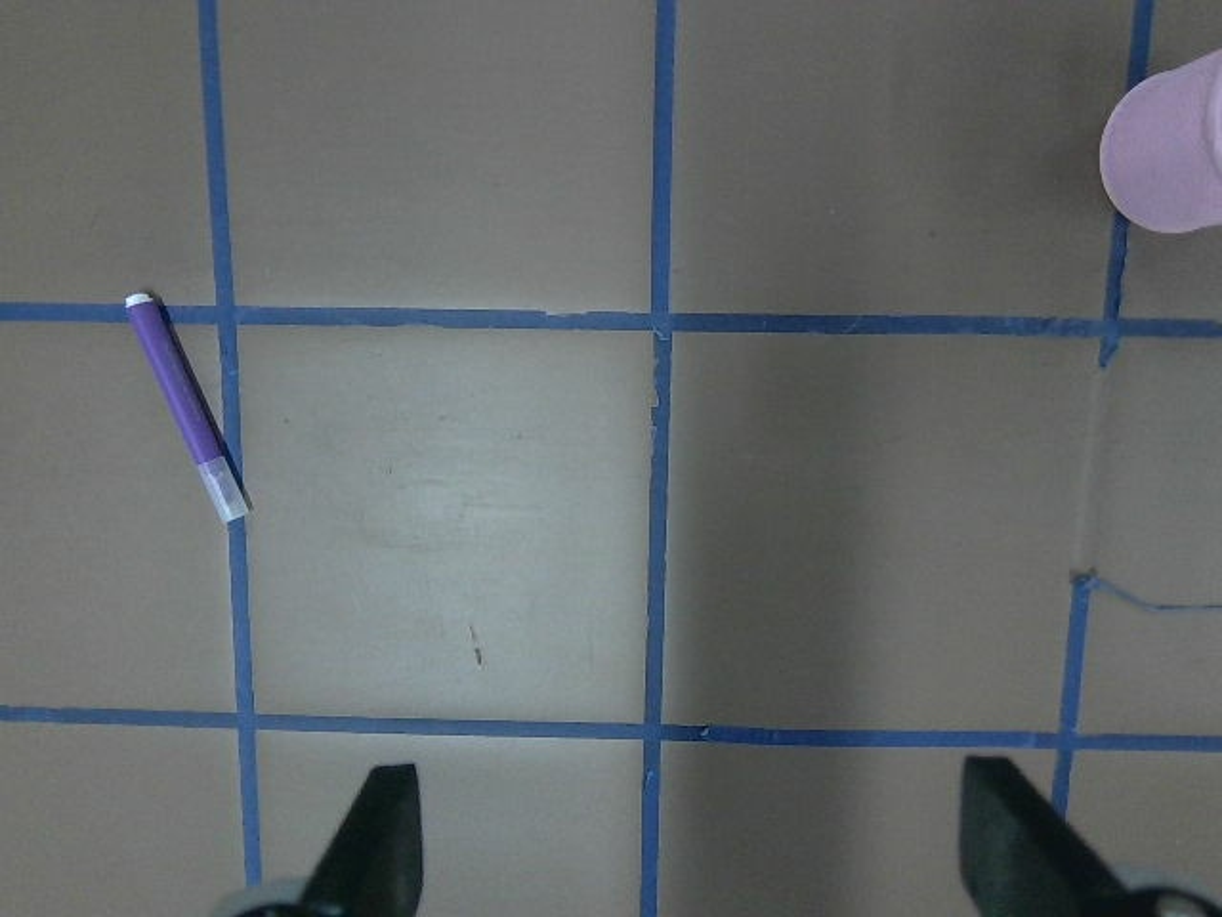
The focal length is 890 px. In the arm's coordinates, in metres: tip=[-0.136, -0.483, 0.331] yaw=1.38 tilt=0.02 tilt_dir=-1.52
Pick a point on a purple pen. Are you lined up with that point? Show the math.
Purple pen: pixel (146, 316)
Spot straight below the gripper: (653, 491)
Offset right in the picture ≈ -0.279 m
Offset up in the picture ≈ 0.104 m
Picture right, in the arm's axes = (cos(yaw), sin(yaw)) = (cos(1.38), sin(1.38)) = (0.190, 0.982)
Picture up, in the arm's axes = (-sin(yaw), cos(yaw)) = (-0.982, 0.190)
Move = offset right × picture right + offset up × picture up = -0.279 × (0.190, 0.982) + 0.104 × (-0.982, 0.190) = (-0.155, -0.254) m
Target = tip + move = (-0.136, -0.483) + (-0.155, -0.254) = (-0.291, -0.737) m
Distance to move = √((-0.155)² + (-0.254)²) = 0.298 m
Lined up (within 0.02 m)? 0.298 ≥ 0.02, so no
